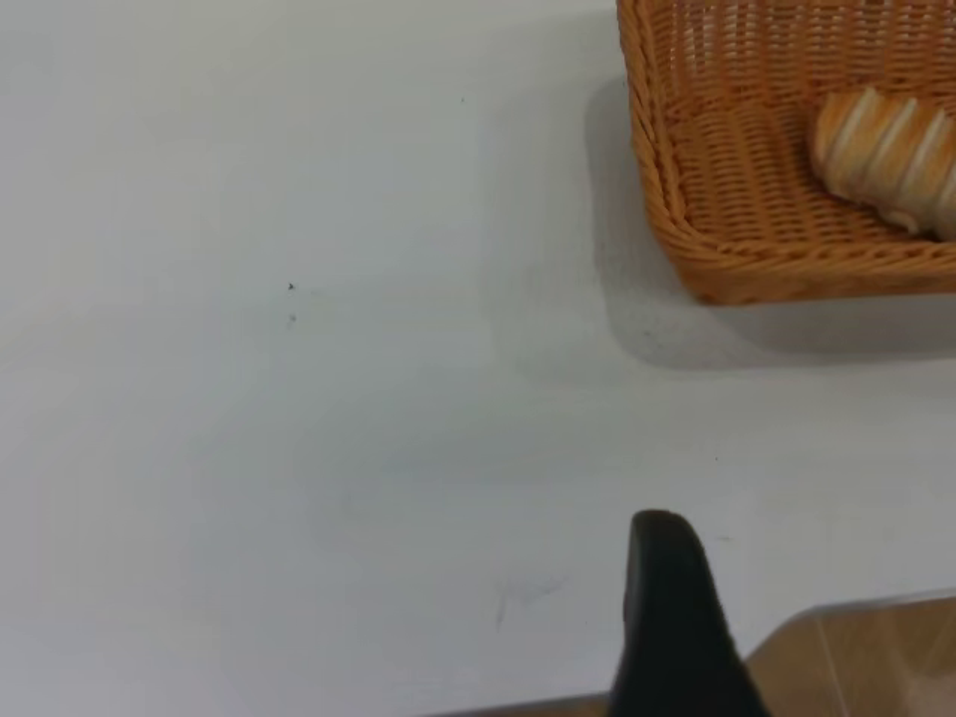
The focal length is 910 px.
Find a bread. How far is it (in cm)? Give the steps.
Pixel: (889, 151)
Edge pixels: (878, 212), (901, 96)
Size in pixels = sqrt((901 - 878)^2 + (212 - 96)^2) = 118 px
Actual size ≈ 6.0 cm
Distance = focal length * actual size / size in pixels = 910 * 6.0 / 118 = 46.3 cm
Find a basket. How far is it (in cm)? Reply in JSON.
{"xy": [746, 254], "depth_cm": 40.4}
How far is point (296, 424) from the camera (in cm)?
47.7
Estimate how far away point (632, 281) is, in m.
0.511
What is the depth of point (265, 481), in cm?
46.3
